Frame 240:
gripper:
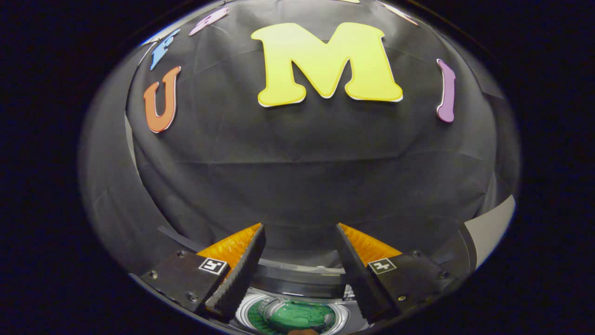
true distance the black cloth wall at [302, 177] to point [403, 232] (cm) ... 44
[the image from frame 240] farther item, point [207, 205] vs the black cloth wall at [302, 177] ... point [207, 205]
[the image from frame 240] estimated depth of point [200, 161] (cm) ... 41
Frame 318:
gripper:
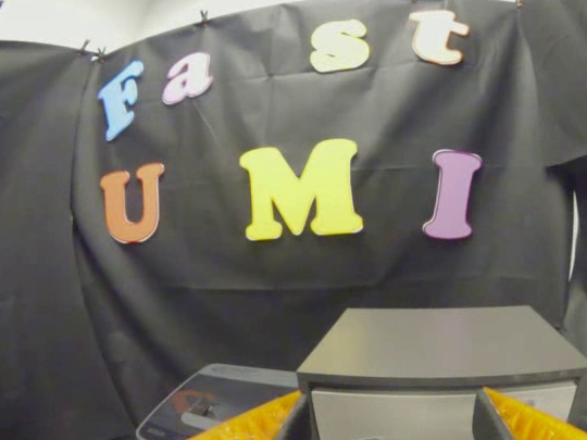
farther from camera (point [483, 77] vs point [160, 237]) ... point [160, 237]
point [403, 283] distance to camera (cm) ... 63
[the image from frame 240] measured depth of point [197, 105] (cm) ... 31
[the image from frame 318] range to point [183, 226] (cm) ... 75
